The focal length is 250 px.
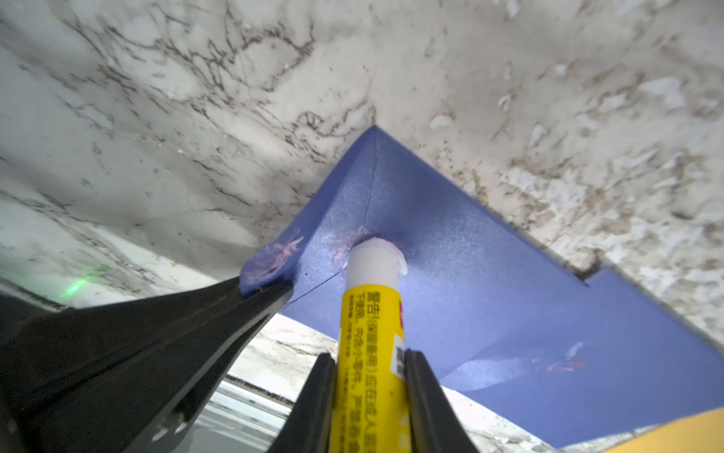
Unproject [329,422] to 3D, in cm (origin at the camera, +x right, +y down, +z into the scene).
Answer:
(-0.8, 4.5, 6.2)

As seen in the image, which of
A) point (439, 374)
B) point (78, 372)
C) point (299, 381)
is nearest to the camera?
point (78, 372)

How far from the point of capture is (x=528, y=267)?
0.370 ft

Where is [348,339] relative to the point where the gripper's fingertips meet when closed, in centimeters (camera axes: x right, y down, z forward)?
(-0.5, -1.9, -2.0)

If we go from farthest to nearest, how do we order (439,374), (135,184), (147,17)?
(439,374)
(135,184)
(147,17)

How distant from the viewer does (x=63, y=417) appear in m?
0.06

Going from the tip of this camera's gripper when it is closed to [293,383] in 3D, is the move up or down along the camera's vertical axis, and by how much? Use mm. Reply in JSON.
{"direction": "down", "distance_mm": 63}

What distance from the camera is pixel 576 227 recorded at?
0.10m

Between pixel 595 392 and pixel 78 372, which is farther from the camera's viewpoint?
pixel 595 392

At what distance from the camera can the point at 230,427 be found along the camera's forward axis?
23.6cm

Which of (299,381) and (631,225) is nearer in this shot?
(631,225)

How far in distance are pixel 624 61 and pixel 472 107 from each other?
4.3cm

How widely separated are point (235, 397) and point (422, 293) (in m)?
0.19

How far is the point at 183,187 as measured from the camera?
0.400 ft

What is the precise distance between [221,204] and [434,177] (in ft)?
0.33

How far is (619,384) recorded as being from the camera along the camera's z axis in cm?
13.8

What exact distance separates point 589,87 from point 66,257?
28.2 centimetres

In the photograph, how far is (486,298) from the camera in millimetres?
124

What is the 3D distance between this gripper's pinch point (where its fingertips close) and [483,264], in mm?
67

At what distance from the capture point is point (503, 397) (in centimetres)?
16.0

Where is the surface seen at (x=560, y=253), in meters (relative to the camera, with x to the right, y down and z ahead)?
(0.084, 0.011, 0.108)

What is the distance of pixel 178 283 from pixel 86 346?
0.305ft

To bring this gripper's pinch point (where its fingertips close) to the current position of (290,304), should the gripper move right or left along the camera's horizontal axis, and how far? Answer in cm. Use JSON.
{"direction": "left", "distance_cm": 4.3}

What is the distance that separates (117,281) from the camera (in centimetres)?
16.7

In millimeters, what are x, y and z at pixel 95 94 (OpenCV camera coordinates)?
(-113, -51, 106)

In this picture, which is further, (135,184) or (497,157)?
(135,184)

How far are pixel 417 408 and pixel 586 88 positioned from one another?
3.96 inches
